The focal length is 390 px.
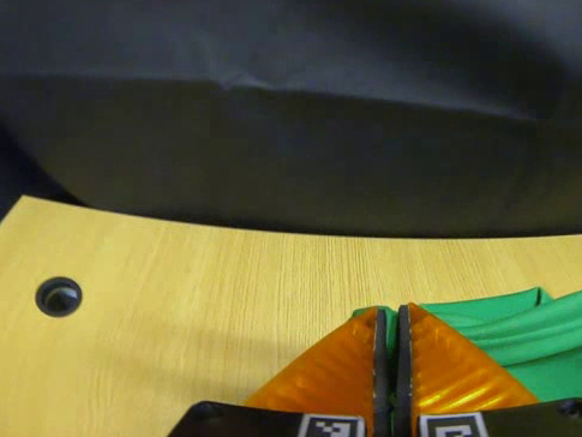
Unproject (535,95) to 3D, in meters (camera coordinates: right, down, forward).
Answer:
(0.214, -0.121, 0.272)

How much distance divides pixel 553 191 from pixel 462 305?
0.618 feet

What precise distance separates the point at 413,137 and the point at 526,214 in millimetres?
191

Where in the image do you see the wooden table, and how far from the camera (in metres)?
(198, 316), 0.316 metres

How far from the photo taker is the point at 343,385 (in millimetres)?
98

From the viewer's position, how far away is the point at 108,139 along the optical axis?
1.124 ft

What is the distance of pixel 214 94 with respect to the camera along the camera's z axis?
0.304 metres

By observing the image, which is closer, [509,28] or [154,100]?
[509,28]

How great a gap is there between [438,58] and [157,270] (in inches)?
12.95

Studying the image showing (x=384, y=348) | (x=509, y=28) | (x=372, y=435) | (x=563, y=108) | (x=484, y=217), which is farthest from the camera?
(x=484, y=217)

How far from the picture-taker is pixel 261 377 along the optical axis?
27.3 centimetres

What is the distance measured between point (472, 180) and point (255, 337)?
0.264 metres

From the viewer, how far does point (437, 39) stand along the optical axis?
253mm

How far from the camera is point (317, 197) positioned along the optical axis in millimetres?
375

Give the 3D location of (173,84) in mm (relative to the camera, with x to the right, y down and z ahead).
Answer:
(-106, -121, 300)

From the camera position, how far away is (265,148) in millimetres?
338

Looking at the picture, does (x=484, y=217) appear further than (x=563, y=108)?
Yes

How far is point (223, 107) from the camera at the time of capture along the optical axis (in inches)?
12.28
